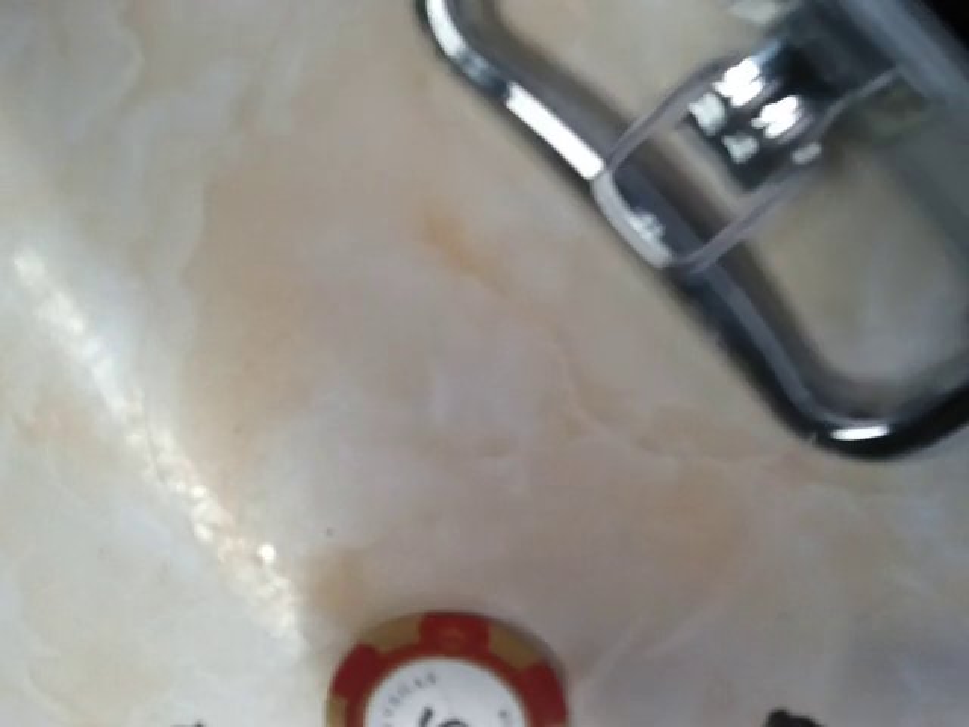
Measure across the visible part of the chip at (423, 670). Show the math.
Physical size: about 3.5 cm
Endpoints: (338, 670), (554, 670)
Apparent size = 554 - 338 = 216 px
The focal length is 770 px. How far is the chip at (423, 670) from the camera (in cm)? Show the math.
Depth = focal length * physical size / apparent size = 770 * 3.5 / 216 = 12.5 cm
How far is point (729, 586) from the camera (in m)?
0.116
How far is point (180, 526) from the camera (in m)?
0.120
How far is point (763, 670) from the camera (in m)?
0.117
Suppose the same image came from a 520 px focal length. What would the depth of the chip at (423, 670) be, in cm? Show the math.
Depth = focal length * physical size / apparent size = 520 * 3.5 / 216 = 8.4 cm
